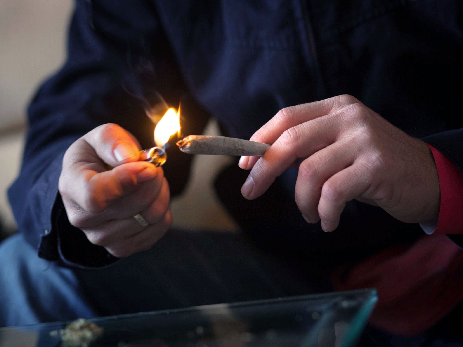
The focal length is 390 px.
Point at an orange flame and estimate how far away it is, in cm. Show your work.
Position in the image: (167, 127)
Endpoints: (157, 145), (179, 106)
Span in the image = sqrt((179 - 157)^2 + (145 - 106)^2) = 45 px
Real span: about 3.8 cm
Distance from the camera = focal length * real span / span in the image = 390 * 3.8 / 45 = 32.9 cm
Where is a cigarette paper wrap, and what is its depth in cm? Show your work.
Position in the image: (220, 146)
Endpoints: (177, 143), (268, 148)
Span in the image = sqrt((268 - 177)^2 + (148 - 143)^2) = 91 px
Real span: about 7.0 cm
Distance from the camera = focal length * real span / span in the image = 390 * 7.0 / 91 = 30.0 cm
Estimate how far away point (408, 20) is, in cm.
40.2
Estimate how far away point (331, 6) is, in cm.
40.6
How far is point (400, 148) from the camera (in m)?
0.327
